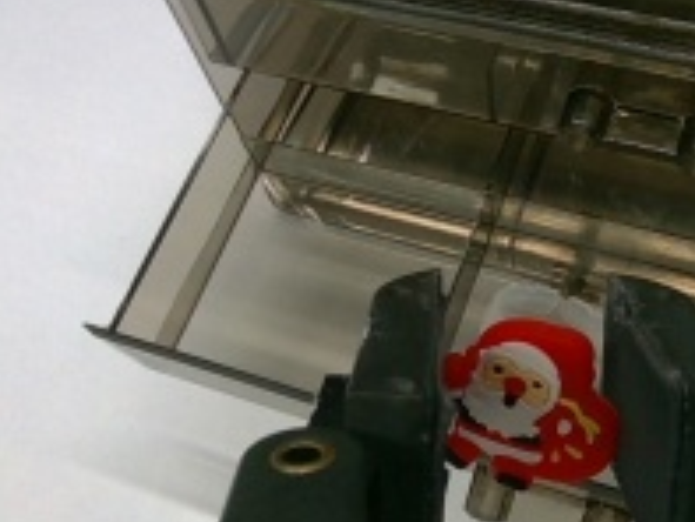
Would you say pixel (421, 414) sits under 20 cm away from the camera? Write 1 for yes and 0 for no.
1

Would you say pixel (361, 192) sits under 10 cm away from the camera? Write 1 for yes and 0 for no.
0

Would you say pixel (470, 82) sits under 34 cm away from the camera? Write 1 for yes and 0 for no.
1

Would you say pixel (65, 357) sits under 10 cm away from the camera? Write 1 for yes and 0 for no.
0

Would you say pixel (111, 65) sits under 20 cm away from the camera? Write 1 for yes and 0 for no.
0

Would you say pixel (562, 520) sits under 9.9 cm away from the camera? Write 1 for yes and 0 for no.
0

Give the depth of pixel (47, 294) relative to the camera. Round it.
27 cm

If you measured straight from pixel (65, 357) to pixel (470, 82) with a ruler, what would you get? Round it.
16 cm

